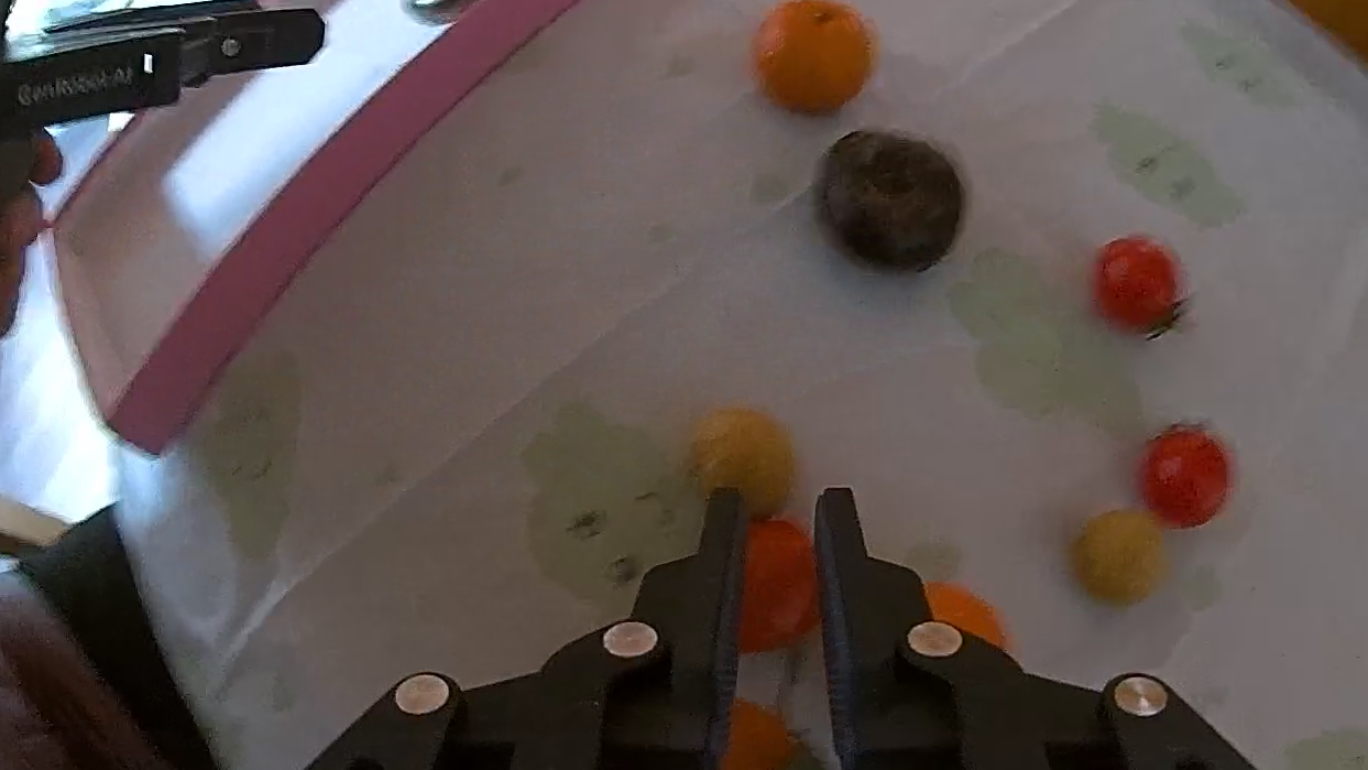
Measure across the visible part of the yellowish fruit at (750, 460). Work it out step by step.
Physical size ≈ 2.5 cm
Opposite edges: (693, 435), (795, 481)
Size in the image = √((795 - 693)² + (481 - 435)²) = 112 px
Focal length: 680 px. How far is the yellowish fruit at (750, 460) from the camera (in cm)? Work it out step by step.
Distance from the camera = focal length × physical size / size in the image = 680 × 2.5 / 112 = 15.2 cm
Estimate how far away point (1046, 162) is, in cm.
21.0
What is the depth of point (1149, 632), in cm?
14.2
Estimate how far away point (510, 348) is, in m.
0.179
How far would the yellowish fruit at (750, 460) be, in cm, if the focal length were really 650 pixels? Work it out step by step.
Distance from the camera = focal length × physical size / size in the image = 650 × 2.5 / 112 = 14.5 cm
